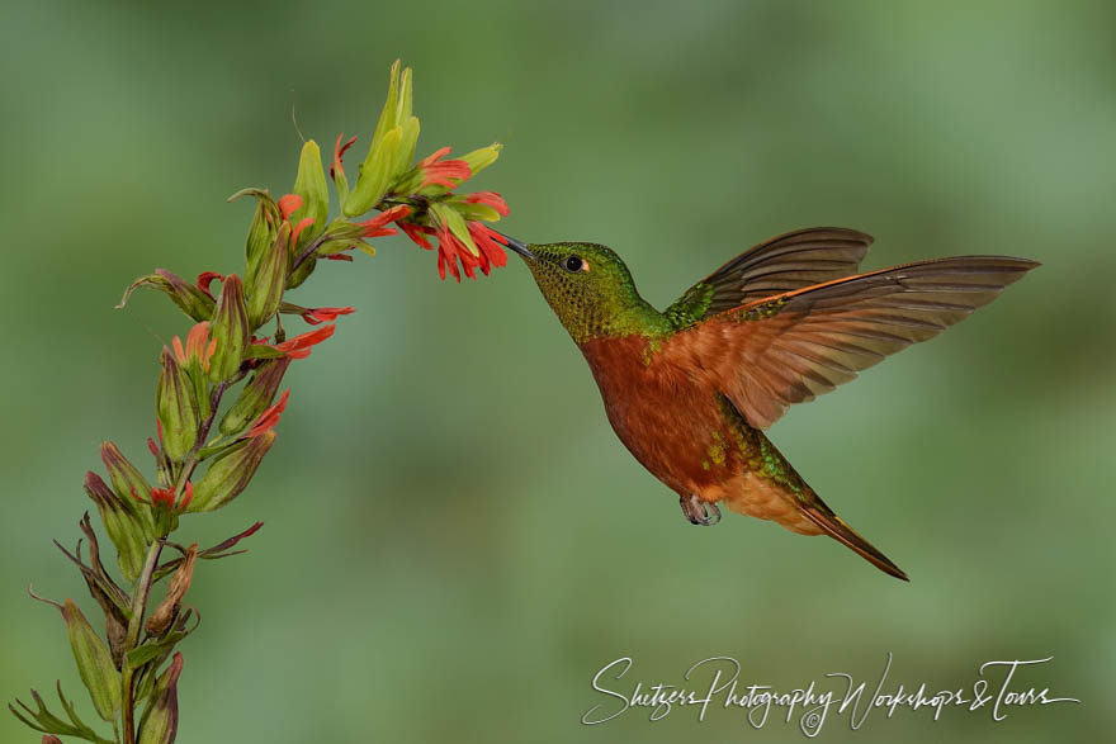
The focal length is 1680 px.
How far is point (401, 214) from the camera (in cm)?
33.8
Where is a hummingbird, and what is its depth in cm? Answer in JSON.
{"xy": [751, 356], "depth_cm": 39.4}
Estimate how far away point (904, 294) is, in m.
0.372
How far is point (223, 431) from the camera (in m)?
0.329
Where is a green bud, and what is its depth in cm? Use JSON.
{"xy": [93, 663], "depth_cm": 31.8}
